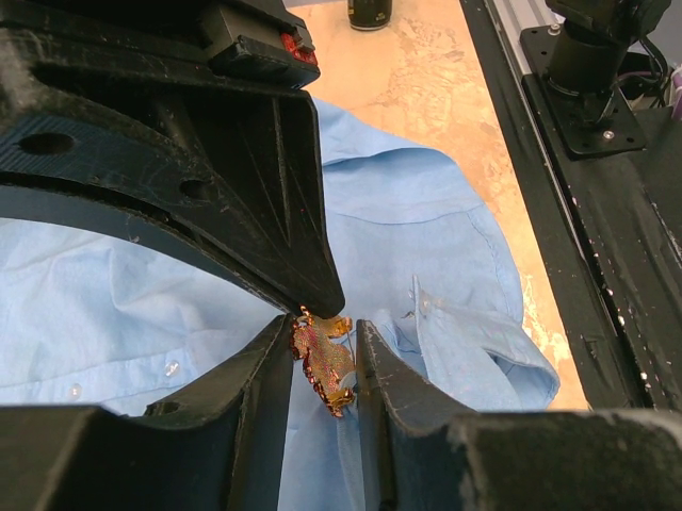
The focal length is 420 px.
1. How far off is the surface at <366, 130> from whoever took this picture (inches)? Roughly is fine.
16 inches.
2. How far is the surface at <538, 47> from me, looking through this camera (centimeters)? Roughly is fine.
46 centimeters.
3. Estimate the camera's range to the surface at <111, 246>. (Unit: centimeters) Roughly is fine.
37 centimeters.
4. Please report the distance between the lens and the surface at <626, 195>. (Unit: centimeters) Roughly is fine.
36 centimeters.
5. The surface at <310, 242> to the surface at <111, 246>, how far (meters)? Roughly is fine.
0.30 meters.
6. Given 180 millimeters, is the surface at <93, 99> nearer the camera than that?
Yep.
